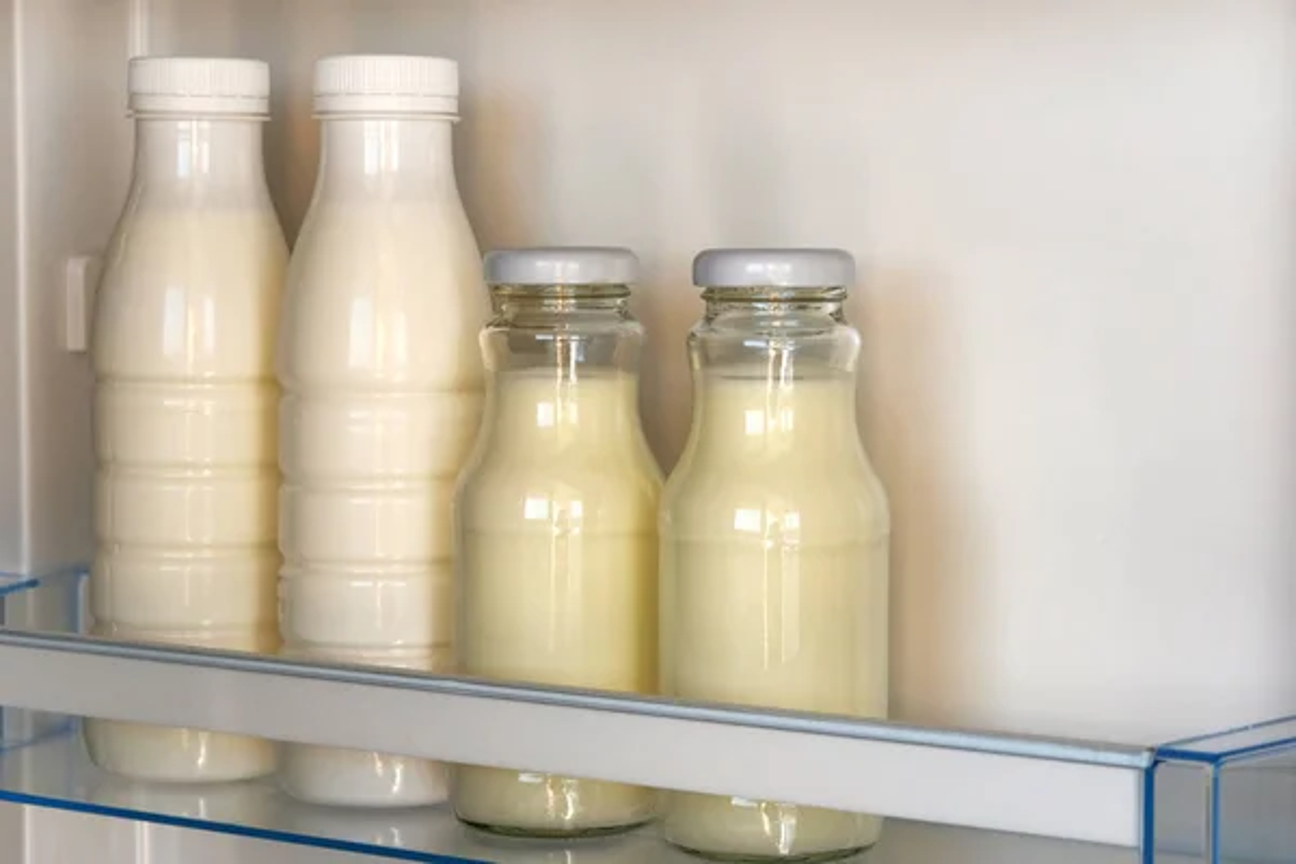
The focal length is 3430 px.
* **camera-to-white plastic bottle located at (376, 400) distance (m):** 0.881
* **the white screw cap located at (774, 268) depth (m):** 0.811
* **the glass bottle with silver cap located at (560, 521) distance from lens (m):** 0.839
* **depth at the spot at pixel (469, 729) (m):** 0.820
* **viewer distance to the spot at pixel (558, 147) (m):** 0.934
